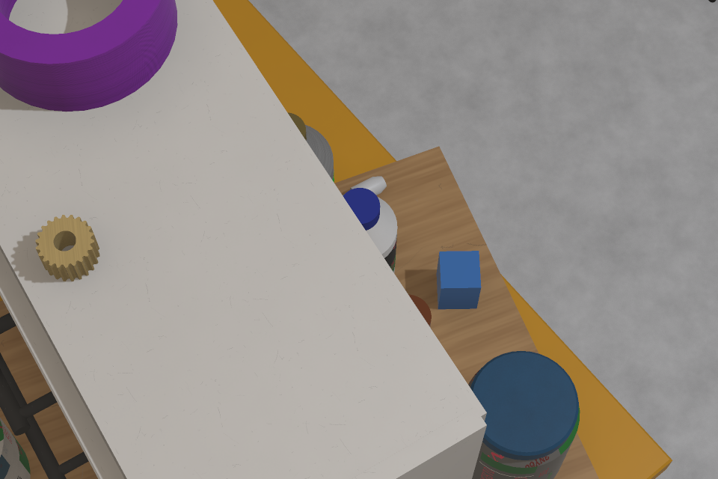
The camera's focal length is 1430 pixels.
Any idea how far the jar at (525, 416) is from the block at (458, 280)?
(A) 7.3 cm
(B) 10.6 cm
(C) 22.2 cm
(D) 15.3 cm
D
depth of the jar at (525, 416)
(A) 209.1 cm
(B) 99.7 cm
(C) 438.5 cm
B
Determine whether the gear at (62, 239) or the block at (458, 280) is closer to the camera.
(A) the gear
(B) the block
A
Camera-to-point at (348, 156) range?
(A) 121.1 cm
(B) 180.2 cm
A
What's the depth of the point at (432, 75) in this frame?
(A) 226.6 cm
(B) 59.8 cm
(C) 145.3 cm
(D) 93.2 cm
A
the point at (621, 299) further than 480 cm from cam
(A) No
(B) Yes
A
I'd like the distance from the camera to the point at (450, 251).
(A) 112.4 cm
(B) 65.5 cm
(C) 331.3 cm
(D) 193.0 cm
A
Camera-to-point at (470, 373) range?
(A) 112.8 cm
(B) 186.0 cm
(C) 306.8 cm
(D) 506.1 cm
A
